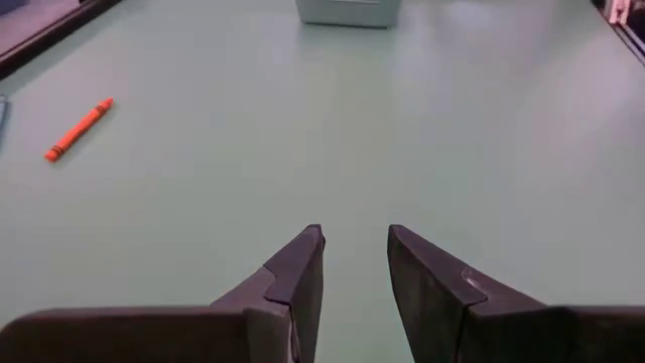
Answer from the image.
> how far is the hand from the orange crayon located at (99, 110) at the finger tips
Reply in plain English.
Measured at the fingertips, my distance to the orange crayon located at (99, 110) is 0.316 metres.
